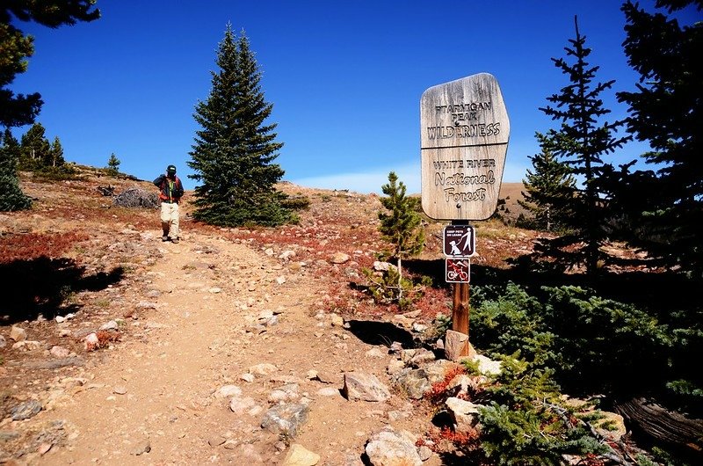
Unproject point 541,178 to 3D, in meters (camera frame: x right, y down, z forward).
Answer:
(16.70, -4.75, 32.59)

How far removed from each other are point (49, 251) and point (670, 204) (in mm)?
16662

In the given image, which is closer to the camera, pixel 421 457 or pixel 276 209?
pixel 421 457

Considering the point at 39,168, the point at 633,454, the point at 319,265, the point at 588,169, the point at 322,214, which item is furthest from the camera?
the point at 39,168

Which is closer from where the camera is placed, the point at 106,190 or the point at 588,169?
the point at 588,169

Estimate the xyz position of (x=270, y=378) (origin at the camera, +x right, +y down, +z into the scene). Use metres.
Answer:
(-1.42, 2.54, 6.48)

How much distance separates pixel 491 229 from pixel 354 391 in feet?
72.1

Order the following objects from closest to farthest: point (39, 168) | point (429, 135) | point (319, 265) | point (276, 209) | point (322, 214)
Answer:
point (429, 135), point (319, 265), point (276, 209), point (322, 214), point (39, 168)

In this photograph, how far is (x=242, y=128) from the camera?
2186 centimetres

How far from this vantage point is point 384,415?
5.35 m

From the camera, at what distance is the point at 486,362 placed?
5836mm

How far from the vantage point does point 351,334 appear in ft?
27.8

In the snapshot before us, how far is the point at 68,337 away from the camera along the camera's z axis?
298 inches

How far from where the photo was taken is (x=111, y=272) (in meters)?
11.6

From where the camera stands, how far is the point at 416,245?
34.9 ft

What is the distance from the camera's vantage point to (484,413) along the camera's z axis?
3797 millimetres

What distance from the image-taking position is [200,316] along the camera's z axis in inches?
372

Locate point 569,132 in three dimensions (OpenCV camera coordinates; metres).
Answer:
(5.42, -2.50, 9.21)

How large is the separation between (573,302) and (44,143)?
75.2 meters

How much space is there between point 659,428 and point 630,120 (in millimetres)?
5784

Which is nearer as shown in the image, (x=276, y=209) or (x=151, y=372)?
(x=151, y=372)

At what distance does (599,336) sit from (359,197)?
116ft

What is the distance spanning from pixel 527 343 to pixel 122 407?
248 inches
